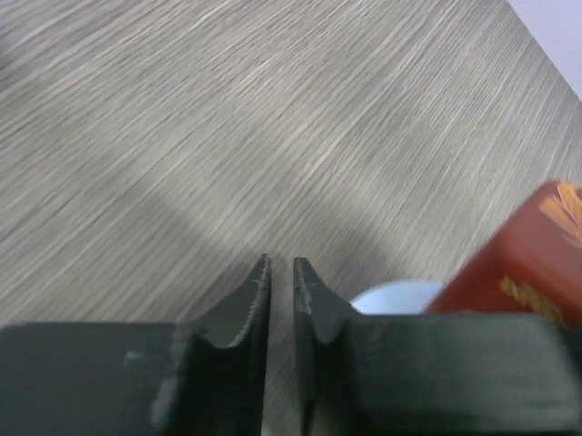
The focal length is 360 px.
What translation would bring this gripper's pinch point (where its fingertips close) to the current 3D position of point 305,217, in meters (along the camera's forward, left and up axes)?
(0.026, -0.010, 0.019)

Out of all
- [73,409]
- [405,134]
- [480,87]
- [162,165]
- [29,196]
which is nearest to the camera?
[73,409]

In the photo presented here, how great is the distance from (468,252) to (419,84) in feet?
0.36

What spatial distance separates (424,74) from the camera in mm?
231

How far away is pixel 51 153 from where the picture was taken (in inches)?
5.35

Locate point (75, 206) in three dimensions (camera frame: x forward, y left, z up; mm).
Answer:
(136, 83, 5)

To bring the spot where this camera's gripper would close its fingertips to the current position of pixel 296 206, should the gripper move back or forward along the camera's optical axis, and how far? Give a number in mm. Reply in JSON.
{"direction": "forward", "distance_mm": 25}

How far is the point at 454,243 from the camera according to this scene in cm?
21.4

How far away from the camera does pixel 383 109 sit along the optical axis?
210 mm

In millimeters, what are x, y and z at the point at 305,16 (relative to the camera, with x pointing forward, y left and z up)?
(199, -7, 114)

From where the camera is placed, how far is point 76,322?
12.9 centimetres

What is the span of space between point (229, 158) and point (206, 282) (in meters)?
0.06

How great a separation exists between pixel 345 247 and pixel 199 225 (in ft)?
0.24

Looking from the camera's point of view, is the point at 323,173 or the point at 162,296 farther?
the point at 323,173

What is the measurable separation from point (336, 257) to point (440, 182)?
9.0 centimetres

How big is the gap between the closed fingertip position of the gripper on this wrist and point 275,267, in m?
0.02

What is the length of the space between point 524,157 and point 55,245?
292mm

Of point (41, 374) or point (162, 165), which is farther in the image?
point (162, 165)

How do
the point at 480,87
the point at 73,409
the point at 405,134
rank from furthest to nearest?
1. the point at 480,87
2. the point at 405,134
3. the point at 73,409

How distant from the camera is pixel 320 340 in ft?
0.20

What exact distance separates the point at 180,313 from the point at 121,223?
0.141ft

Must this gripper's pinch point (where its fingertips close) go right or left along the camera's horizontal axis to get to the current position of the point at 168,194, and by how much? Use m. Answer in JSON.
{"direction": "left", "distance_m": 0.049}

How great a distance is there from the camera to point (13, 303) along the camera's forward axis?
123 millimetres

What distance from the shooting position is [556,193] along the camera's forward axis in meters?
0.11

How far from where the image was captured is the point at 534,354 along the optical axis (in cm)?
3.3

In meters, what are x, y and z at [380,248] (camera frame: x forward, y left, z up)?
(0.191, -0.047, -0.015)
